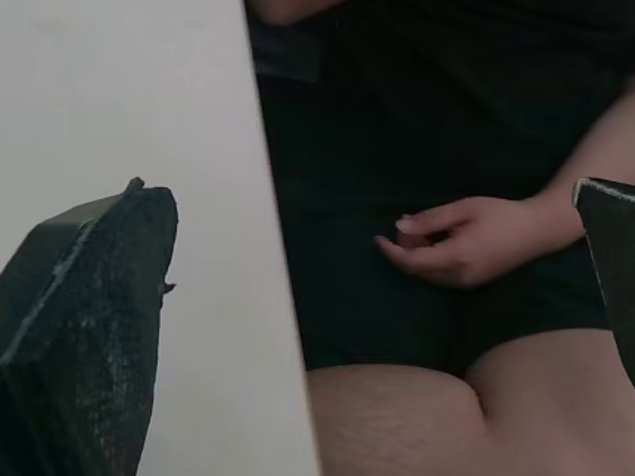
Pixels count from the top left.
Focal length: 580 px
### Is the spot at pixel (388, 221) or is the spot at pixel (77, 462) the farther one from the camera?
spot at pixel (388, 221)

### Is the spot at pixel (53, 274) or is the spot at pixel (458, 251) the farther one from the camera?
spot at pixel (458, 251)

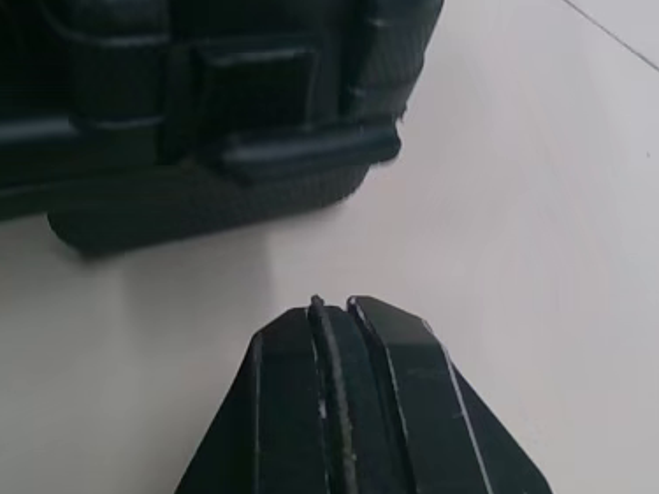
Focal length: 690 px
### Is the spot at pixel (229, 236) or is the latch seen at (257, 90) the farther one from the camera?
spot at pixel (229, 236)

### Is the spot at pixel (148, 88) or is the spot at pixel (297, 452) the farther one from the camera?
spot at pixel (148, 88)

